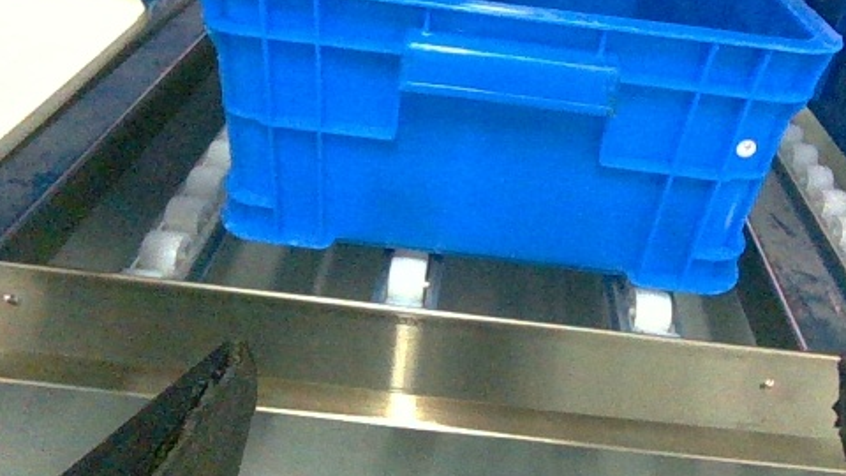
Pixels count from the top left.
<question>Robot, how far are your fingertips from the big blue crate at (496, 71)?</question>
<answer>About 9.6 inches</answer>
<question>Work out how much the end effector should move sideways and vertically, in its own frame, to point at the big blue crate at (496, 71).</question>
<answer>Right: 0.1 inches and down: 1.7 inches</answer>
